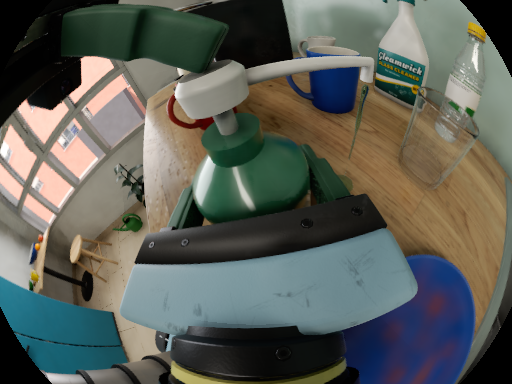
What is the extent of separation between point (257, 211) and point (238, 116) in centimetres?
5.3

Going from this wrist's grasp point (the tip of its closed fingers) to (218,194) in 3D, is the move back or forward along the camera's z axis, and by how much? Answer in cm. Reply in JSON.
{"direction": "back", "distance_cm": 6.3}

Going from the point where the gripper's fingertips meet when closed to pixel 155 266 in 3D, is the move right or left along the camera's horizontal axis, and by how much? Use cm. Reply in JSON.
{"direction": "left", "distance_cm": 4.0}

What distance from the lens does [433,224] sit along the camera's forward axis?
4.07 inches

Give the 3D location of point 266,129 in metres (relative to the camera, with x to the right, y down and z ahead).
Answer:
(0.015, -0.090, 0.231)

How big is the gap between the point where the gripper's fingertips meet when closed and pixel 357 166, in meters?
0.117

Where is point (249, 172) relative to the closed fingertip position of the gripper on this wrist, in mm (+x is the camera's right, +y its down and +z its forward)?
(0, 15, -68)

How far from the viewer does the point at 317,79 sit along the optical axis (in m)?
0.189

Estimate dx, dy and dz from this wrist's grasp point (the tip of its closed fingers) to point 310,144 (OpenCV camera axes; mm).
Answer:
(70, -35, 46)

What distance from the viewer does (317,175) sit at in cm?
10.1

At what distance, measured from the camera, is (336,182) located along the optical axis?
0.296 feet

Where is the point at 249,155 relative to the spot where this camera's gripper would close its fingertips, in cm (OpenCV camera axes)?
(0.0, 0.7, -7.1)

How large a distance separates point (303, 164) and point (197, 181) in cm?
6.6

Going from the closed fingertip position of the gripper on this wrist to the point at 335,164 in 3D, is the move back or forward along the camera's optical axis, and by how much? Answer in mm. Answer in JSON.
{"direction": "forward", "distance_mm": 22}

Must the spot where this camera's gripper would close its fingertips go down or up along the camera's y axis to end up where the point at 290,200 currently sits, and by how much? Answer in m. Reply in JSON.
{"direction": "down", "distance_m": 0.029}

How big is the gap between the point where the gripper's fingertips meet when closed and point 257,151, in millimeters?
69

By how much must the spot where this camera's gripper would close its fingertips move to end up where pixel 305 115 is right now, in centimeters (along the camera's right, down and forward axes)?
(7.8, -9.3, 8.2)

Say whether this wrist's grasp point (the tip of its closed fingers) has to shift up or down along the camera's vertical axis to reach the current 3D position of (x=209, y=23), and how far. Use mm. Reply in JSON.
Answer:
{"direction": "up", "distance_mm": 29}

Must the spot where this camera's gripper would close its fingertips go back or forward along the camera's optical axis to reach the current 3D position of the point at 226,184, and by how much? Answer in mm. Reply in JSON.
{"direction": "back", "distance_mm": 66}

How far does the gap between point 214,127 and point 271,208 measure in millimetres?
54
